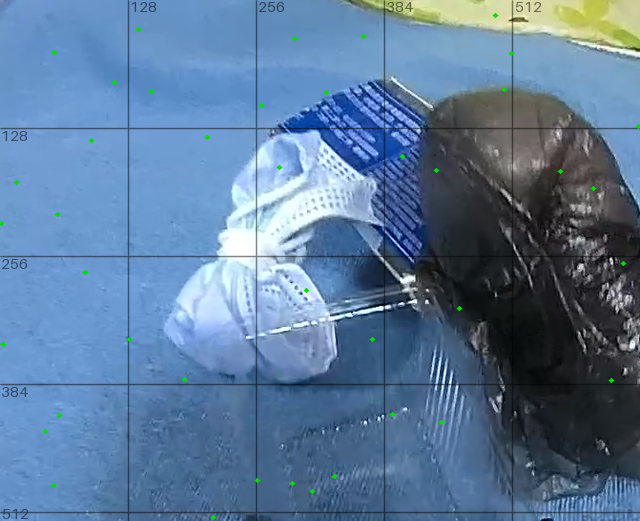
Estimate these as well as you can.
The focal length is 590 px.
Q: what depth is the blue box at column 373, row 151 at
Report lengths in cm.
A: Its depth is about 20.0 centimeters.
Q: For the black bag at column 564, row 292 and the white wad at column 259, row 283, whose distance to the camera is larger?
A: The white wad, it's more distant.
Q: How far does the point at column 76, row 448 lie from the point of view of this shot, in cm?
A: Its depth is about 16.7 centimeters.
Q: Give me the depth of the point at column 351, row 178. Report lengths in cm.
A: It's roughly 17.6 centimeters from the lens.
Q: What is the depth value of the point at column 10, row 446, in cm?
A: 17.0 centimeters or so.
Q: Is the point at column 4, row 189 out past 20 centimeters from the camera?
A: Yes.
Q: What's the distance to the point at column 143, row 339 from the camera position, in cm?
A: Around 20.0 centimeters.
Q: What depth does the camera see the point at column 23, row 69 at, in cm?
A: It's about 41.1 centimeters away.
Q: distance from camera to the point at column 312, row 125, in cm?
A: It's roughly 21.5 centimeters from the lens.
